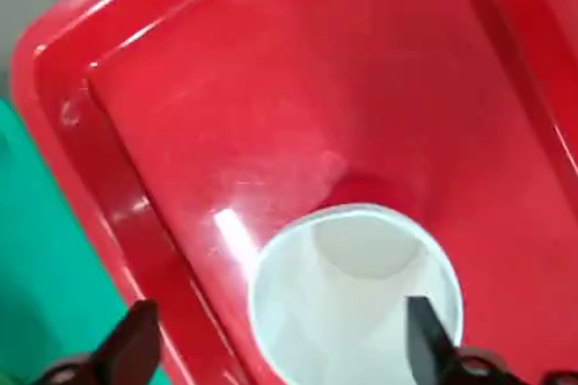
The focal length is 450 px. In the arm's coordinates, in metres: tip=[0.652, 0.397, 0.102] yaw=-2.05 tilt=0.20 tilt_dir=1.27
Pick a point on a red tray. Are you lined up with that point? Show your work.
Red tray: pixel (496, 215)
Where the gripper would land: (326, 226)
Gap right in the picture ~ 0.085 m
Gap up in the picture ~ 0.007 m
Picture right, in the arm's axes = (cos(yaw), sin(yaw)) = (cos(-2.05), sin(-2.05)) = (-0.461, -0.887)
Picture up, in the arm's axes = (-sin(yaw), cos(yaw)) = (0.887, -0.461)
Move = gap right * picture right + gap up * picture up = 0.085 * (-0.461, -0.887) + 0.007 * (0.887, -0.461) = (-0.033, -0.079) m
New position = tip + move = (0.652, 0.397) + (-0.033, -0.079) = (0.619, 0.318) m
Length of the move = sqrt((-0.033)**2 + (-0.079)**2) = 0.086 m
Lined up (within 0.02 m)? 0.086 >= 0.02, so no
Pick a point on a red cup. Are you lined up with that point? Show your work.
Red cup: pixel (344, 305)
Where the gripper would land: (326, 226)
Gap right in the picture ~ 0.013 m
Gap up in the picture ~ -0.026 m
Picture right, in the arm's axes = (cos(yaw), sin(yaw)) = (cos(-2.05), sin(-2.05)) = (-0.461, -0.887)
Picture up, in the arm's axes = (-sin(yaw), cos(yaw)) = (0.887, -0.461)
Move = gap right * picture right + gap up * picture up = 0.013 * (-0.461, -0.887) + (-0.026) * (0.887, -0.461) = (-0.029, 0.000) m
New position = tip + move = (0.652, 0.397) + (-0.029, 0.000) = (0.623, 0.397) m
Length of the move = sqrt((-0.029)**2 + 0.000**2) = 0.029 m
Lined up (within 0.02 m)? 0.029 >= 0.02, so no
